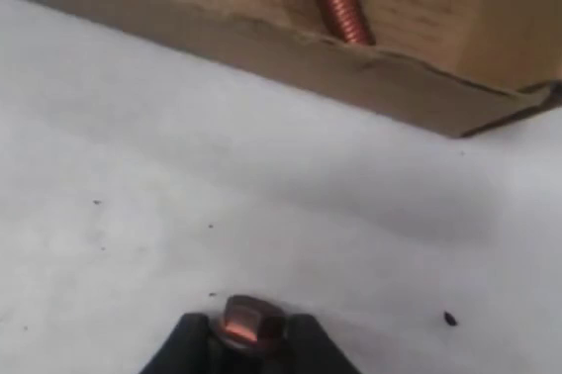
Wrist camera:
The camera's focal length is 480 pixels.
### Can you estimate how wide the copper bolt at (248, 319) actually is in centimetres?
Approx. 1.5 centimeters

